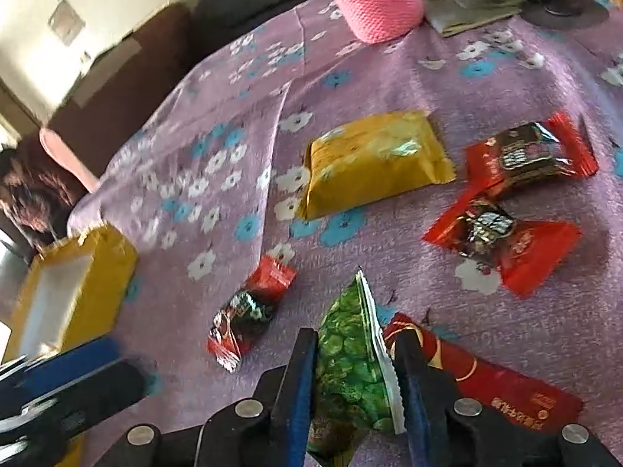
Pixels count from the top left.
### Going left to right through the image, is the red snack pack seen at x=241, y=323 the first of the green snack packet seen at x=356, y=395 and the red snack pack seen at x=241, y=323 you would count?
Yes.

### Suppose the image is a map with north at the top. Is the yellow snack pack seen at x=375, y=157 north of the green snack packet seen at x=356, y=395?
Yes.

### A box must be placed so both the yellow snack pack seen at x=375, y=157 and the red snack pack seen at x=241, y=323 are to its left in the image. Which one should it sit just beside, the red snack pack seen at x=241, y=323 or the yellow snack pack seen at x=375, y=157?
The yellow snack pack.

